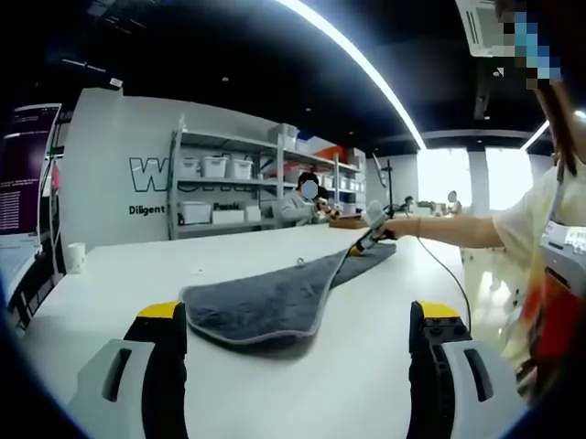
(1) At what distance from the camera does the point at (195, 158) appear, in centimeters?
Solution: The camera is 244.2 cm from the point at (195, 158).
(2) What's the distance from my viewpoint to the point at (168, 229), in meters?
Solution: About 2.223 m from the camera.
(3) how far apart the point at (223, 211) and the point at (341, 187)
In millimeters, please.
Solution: Around 2598 mm.
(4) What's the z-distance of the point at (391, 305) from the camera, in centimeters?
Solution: 29.6 cm.
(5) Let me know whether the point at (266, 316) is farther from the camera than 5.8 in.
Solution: Yes.
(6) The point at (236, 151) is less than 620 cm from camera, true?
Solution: Yes.
